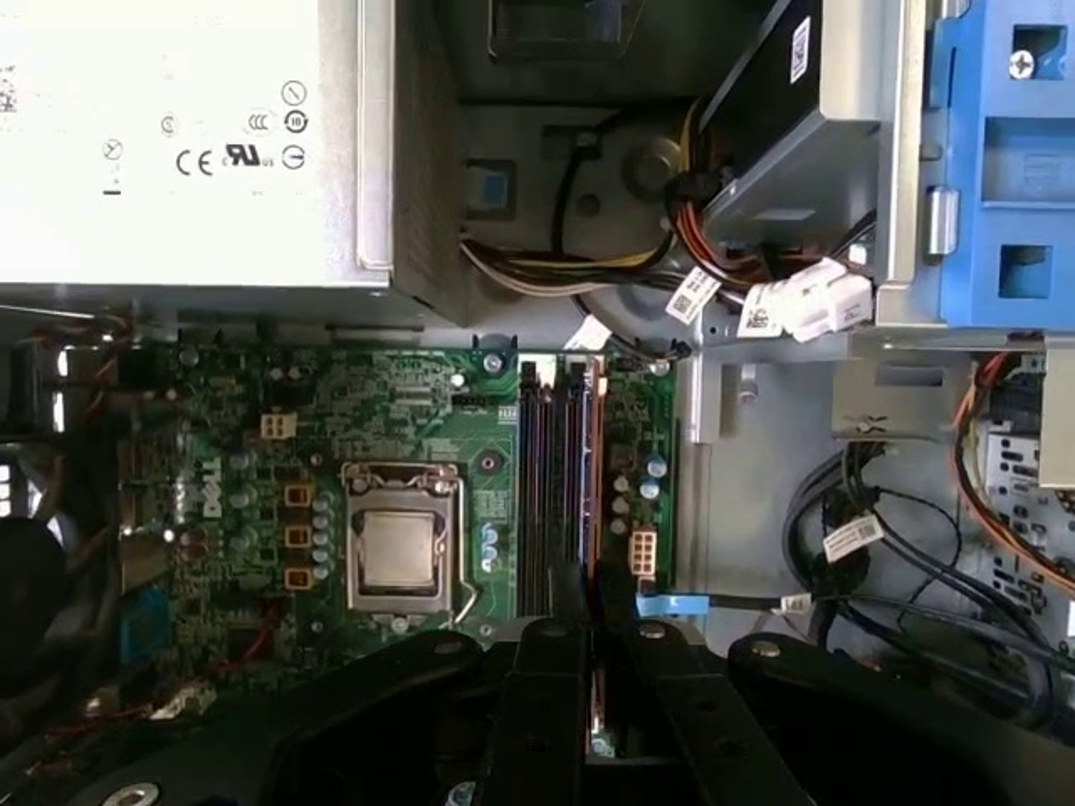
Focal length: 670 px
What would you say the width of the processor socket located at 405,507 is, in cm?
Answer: 4.8 centimetres
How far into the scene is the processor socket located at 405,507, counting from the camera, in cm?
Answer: 28.8 centimetres
